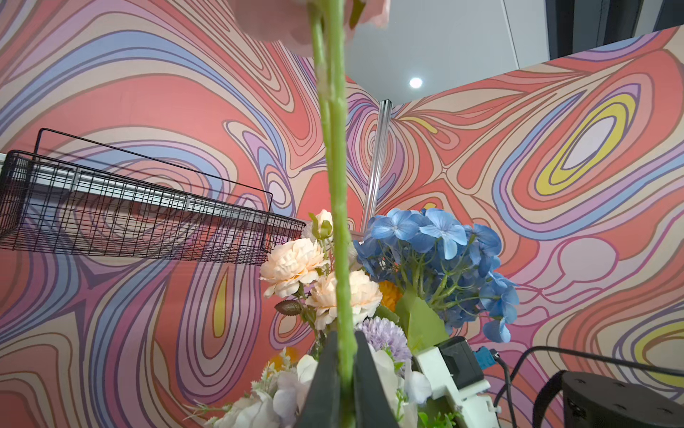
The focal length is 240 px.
Estimate, in the real 3D scene, the distance from the point at column 245, row 270 to the point at column 77, row 352. Give it in mm.

294 mm.

Would you say the point at column 381, row 198 sits under 1400 mm away from the camera? Answer yes or no.

Yes.

Could you work out the distance between the point at column 81, row 358 and the point at column 245, row 192? Give it in mm.

385 mm.

Distance of the point at column 81, row 358 from the lens? Give it in mm.

398 mm.

Tell me how far into the scene the point at column 245, row 270 sits, measured from the camera. Give it in mm.

602 mm.

In this picture, how far from the camera is the point at column 191, row 399? Give it in mm.

517 mm.

Give an estimate of the distance between the point at column 298, row 182 and the point at column 191, row 399. Give it in mm.

533 mm.

the camera and the point at column 298, row 182 less than 1400 mm apart? Answer yes or no.

Yes.

